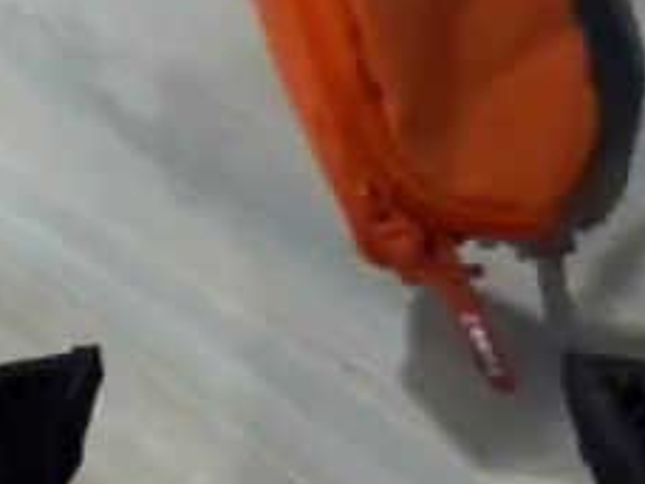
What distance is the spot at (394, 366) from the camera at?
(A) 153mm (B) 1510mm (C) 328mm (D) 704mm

C

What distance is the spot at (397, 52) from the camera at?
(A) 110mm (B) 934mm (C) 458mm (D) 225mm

D

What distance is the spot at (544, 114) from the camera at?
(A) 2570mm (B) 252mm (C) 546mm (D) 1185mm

B

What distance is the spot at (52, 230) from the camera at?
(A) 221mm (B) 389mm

B

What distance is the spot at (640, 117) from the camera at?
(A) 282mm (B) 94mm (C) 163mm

A

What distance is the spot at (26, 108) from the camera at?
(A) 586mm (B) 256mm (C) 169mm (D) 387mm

D

